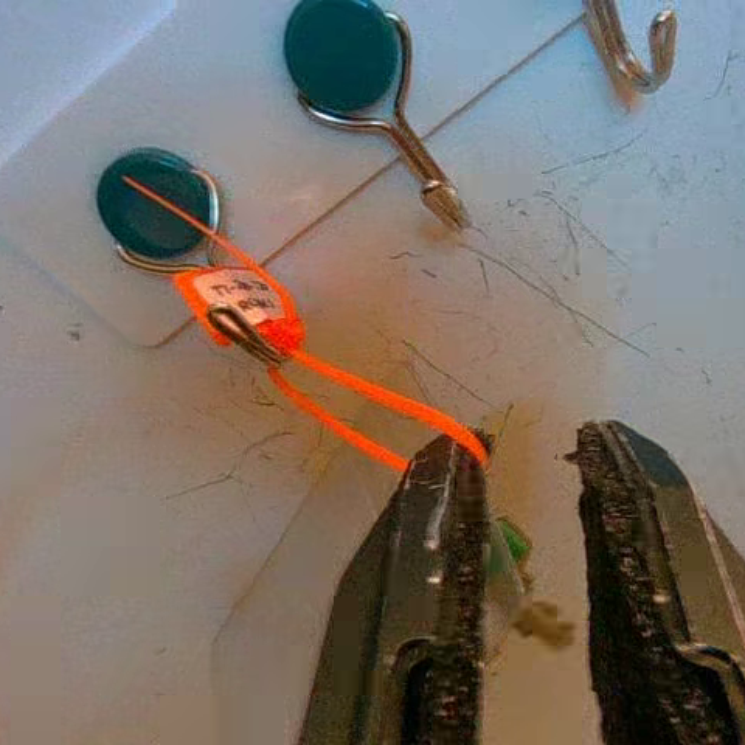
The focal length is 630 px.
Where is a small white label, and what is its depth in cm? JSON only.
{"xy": [238, 287], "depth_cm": 10.7}
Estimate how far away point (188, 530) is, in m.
0.13
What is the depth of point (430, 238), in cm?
11.8
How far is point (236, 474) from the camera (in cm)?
13.0
